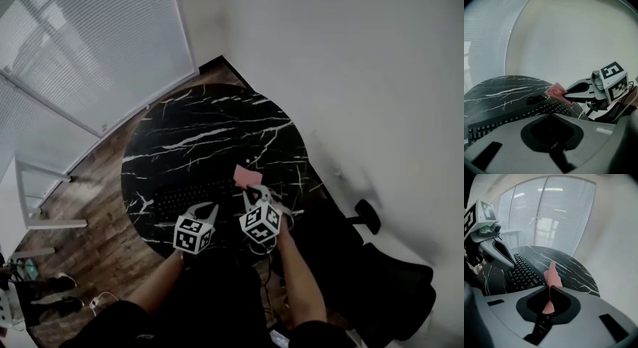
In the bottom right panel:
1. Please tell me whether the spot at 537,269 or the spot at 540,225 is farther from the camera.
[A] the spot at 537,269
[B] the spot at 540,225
B
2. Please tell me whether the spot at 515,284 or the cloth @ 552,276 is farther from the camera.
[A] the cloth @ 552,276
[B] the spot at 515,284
B
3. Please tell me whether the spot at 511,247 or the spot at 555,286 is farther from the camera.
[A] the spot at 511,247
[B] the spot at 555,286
A
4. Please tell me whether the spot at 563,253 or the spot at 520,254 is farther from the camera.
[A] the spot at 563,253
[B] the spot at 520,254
A
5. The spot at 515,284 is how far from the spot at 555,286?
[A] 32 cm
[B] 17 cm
B
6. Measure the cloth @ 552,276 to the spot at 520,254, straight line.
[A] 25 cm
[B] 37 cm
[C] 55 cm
B
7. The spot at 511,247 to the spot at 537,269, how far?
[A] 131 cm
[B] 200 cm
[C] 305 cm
B
